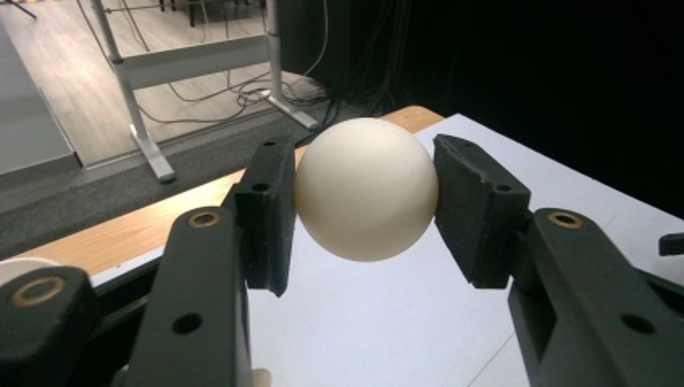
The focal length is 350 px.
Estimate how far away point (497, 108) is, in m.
1.384
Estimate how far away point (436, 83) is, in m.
1.628
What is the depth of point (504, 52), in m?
1.286
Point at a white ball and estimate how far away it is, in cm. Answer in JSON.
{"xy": [367, 173], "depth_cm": 10.2}
